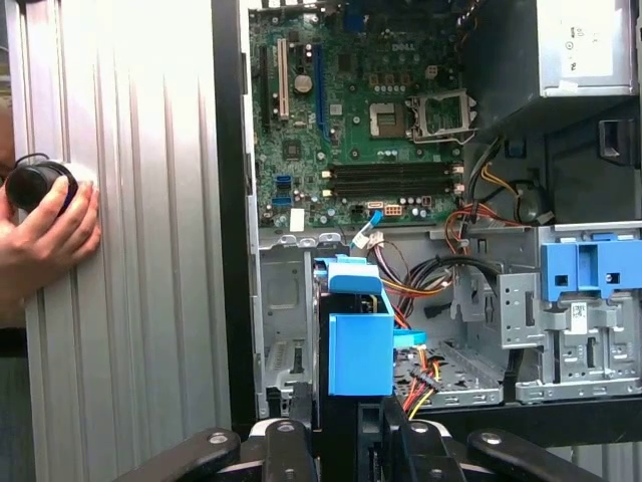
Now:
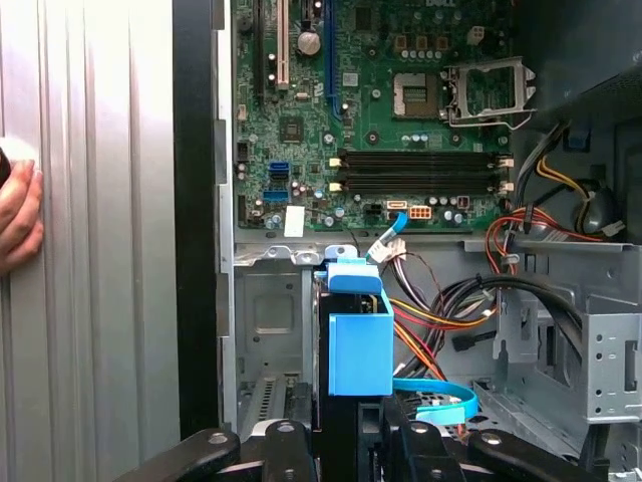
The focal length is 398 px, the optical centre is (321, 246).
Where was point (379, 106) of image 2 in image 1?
[359, 129]
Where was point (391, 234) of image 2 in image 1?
[369, 227]
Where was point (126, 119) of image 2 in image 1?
[163, 146]
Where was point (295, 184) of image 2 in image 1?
[296, 191]
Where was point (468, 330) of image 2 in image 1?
[433, 300]
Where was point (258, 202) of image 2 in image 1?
[268, 206]
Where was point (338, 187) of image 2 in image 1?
[329, 193]
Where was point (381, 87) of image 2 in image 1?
[360, 115]
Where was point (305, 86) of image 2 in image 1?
[301, 116]
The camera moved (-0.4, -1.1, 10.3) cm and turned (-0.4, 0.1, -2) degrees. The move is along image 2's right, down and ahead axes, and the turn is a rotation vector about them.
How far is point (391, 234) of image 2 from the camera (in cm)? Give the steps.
Match in image 1: (369, 227)
Lens distortion: small
Corrected for the turn = (369, 227) rotated by (0.4, -0.1, 2) degrees = (369, 226)
Parallax in x = 369 - 391 = -22 px
Pixels from centre = 369 - 321 = 48 px
Depth = (focal length * move right - pixels from centre * move ahead) / parallax = (398 * (-0.4) - 48 * 10.3) / (-22) = (-159.2 - 494.4) / (-22) = -653.6 / (-22) = 29.7 cm
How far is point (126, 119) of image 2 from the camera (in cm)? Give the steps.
Match in image 1: (163, 146)
Lens distortion: small
Corrected for the turn = (163, 146) rotated by (0.4, -0.1, 2) degrees = (166, 137)
Parallax in x = 166 - 126 = 40 px
Pixels from centre = 166 - 321 = -155 px
Depth = (focal length * move right - pixels from centre * move ahead) / parallax = (398 * (-0.4) - (-155) * 10.3) / 40 = (-159.2 - (-1596.5)) / 40 = 1437.3 / 40 = 35.9 cm
